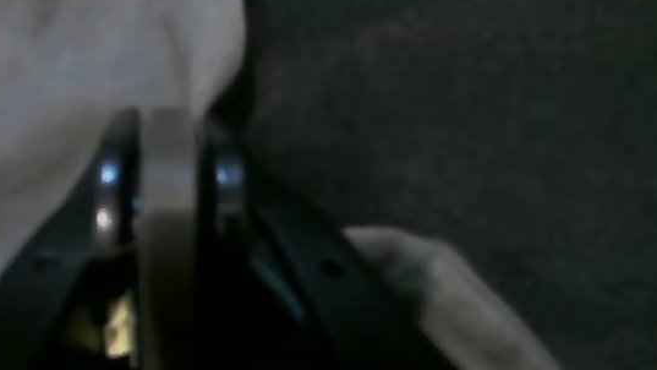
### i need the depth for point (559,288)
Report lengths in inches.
I'd estimate 5.5 inches.

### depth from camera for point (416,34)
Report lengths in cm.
13.9 centimetres or so.

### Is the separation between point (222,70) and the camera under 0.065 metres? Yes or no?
no

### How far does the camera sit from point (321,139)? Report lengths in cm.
I'd say 13.5 centimetres.

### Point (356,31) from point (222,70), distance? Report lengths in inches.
Estimated: 1.3 inches.

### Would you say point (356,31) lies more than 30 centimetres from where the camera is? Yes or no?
no

